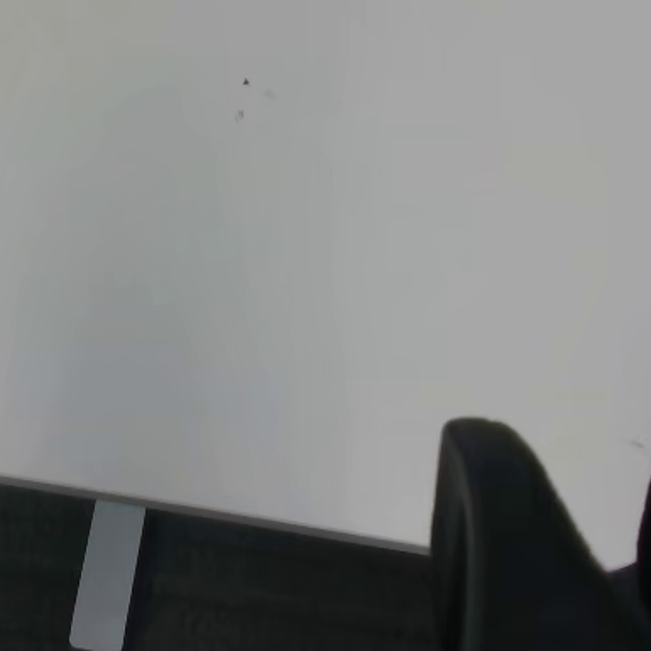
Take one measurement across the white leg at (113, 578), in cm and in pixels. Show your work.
Real size: about 5.5 cm
Opposite edges: (82, 573), (132, 582)
Apparent size = sqrt((132 - 82)^2 + (582 - 573)^2) = 51 px
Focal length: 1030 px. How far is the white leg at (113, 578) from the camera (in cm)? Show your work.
Distance = focal length * real size / apparent size = 1030 * 5.5 / 51 = 111.1 cm
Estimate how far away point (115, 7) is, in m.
0.602
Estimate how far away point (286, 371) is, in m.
0.499
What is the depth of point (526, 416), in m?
0.486
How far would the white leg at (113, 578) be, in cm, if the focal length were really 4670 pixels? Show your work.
Distance = focal length * real size / apparent size = 4670 * 5.5 / 51 = 503.6 cm
